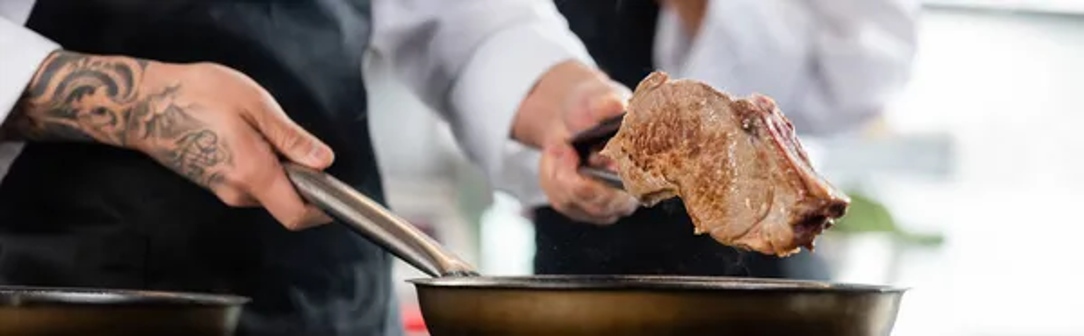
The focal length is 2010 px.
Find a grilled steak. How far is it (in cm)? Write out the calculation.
Pixel: (723, 165)
Endpoints: (627, 111), (830, 226)
Size in the image = sqrt((830 - 627)^2 + (226 - 111)^2) = 233 px
Real size: about 13.3 cm
Distance from the camera = focal length * real size / size in the image = 2010 * 13.3 / 233 = 114.7 cm
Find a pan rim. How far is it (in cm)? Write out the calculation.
Pixel: (649, 282)
Endpoints: (411, 282), (906, 289)
Size in the image = sqrt((906 - 411)^2 + (289 - 282)^2) = 495 px
Real size: about 28.2 cm
Distance from the camera = focal length * real size / size in the image = 2010 * 28.2 / 495 = 114.5 cm
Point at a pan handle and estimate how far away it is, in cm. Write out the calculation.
Pixel: (376, 223)
Endpoints: (284, 167), (477, 273)
Size in the image = sqrt((477 - 284)^2 + (273 - 167)^2) = 220 px
Real size: about 14.1 cm
Distance from the camera = focal length * real size / size in the image = 2010 * 14.1 / 220 = 128.8 cm
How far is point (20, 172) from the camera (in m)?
1.59
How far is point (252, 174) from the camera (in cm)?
143.7
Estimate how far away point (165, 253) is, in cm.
161.5
